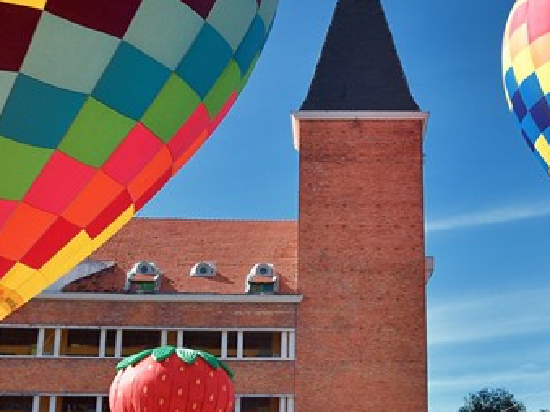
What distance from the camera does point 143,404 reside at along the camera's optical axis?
22.5m

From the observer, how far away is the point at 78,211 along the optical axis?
10.4 m

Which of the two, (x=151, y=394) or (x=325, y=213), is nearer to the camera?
(x=151, y=394)

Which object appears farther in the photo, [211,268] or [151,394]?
[211,268]

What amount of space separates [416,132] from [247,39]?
25719 millimetres

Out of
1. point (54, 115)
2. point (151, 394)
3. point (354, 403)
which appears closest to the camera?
point (54, 115)

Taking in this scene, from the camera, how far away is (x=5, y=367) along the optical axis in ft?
115

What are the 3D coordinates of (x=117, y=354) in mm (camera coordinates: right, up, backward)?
(-5428, -5123, -35612)

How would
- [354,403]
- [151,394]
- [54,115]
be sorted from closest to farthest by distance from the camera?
[54,115]
[151,394]
[354,403]

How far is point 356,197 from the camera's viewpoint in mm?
36433

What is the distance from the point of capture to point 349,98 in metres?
37.6

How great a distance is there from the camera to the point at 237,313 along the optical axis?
36065mm

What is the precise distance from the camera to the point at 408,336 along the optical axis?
3493cm

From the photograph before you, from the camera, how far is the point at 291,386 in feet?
115

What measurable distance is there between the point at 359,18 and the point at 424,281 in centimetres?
1103

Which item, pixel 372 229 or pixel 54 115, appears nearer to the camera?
pixel 54 115

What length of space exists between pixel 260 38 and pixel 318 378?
24.1 meters

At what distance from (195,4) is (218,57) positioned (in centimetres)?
87

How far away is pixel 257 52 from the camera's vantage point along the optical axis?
40.7 feet

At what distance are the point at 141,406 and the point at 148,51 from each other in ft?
45.2

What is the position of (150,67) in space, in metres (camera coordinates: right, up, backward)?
(-1.28, 1.43, -10.32)

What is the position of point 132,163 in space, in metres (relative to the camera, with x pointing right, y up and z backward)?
(-1.50, 0.46, -10.69)

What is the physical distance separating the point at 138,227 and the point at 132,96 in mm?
30930
